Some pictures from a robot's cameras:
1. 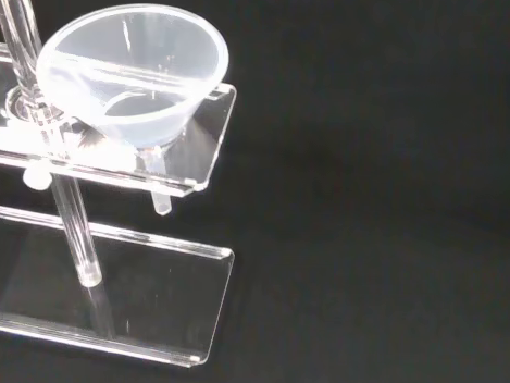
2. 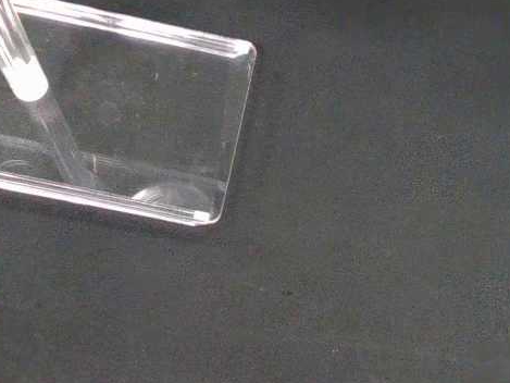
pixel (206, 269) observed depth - 30 centimetres
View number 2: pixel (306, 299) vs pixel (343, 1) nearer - pixel (306, 299)
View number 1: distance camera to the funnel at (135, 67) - 36 centimetres
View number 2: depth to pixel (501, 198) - 32 centimetres
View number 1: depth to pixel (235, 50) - 68 centimetres
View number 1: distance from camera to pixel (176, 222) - 54 centimetres
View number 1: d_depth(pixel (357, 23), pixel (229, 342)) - 24 centimetres
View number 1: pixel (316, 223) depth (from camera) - 54 centimetres
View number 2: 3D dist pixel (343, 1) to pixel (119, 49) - 12 centimetres
